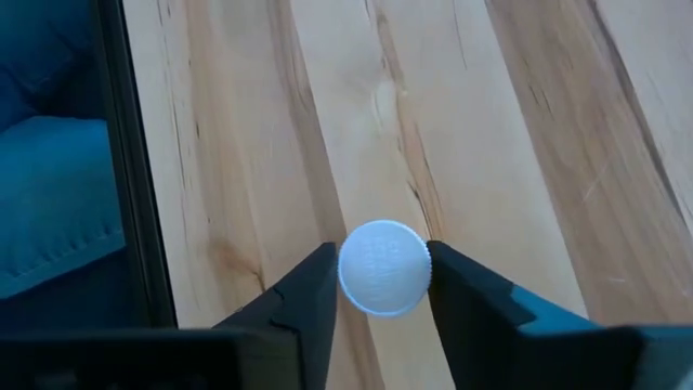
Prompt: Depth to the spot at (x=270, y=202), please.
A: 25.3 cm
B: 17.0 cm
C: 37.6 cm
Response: B

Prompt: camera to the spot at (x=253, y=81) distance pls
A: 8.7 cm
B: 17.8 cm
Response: B

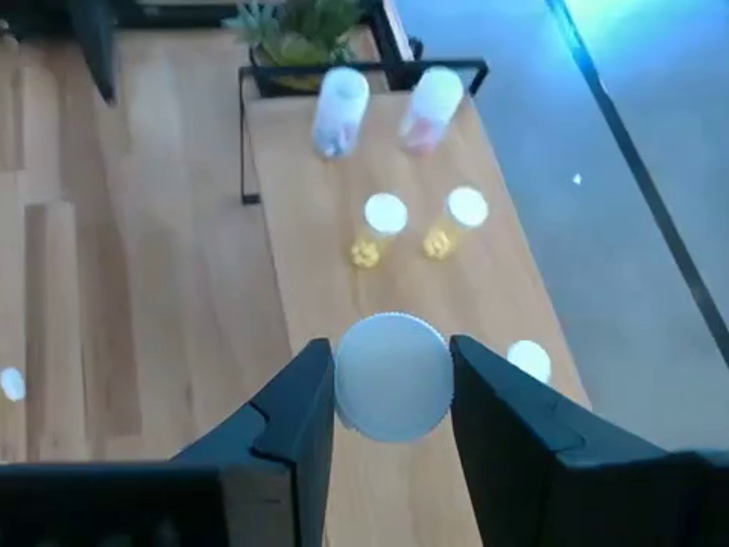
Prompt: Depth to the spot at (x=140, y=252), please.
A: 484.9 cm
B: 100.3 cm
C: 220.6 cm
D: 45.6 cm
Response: D

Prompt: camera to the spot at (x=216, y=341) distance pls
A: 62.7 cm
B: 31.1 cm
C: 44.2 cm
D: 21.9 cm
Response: C

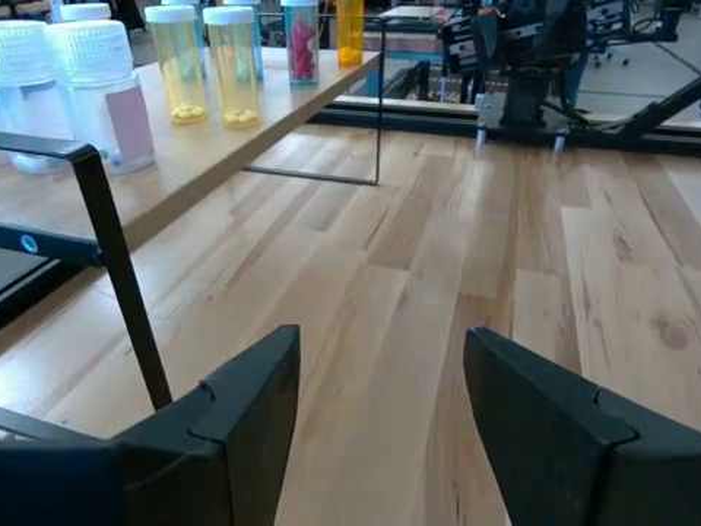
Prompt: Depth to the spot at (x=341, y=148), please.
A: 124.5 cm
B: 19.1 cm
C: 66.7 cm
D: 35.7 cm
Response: C

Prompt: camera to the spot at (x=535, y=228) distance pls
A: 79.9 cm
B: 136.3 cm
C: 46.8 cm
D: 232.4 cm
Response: C

